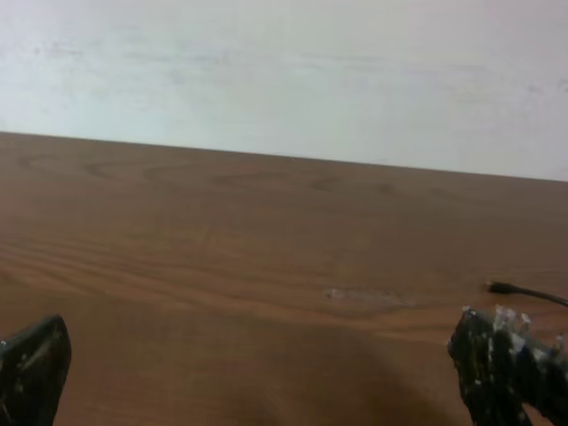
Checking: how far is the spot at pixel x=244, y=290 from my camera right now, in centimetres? It's 34.9 centimetres away.
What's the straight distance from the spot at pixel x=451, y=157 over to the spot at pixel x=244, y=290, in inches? Approximately 16.4 inches.
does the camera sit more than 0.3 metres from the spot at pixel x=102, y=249 Yes.
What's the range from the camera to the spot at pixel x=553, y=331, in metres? Roughly 0.332 metres from the viewpoint.
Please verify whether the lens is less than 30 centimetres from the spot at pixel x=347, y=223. No.
